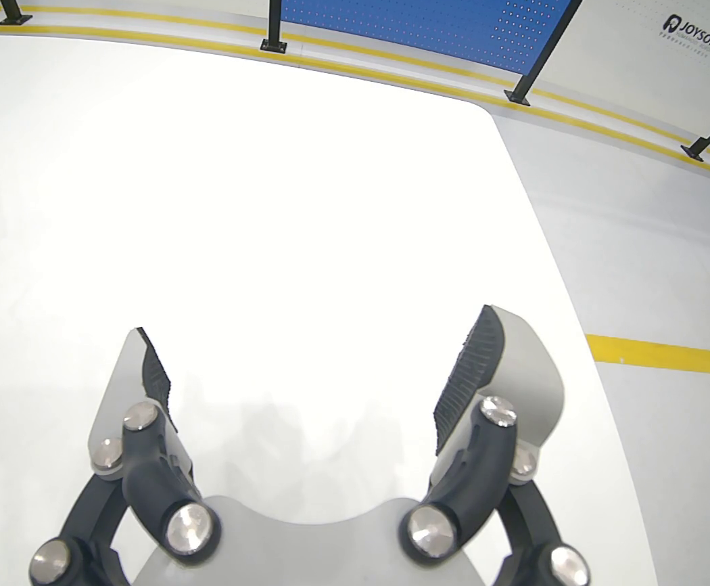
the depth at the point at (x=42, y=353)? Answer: Its depth is about 17.2 cm.
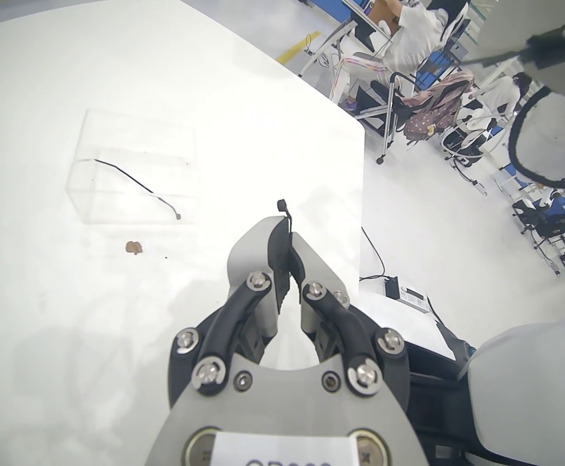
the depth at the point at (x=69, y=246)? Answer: Its depth is about 15.7 cm.
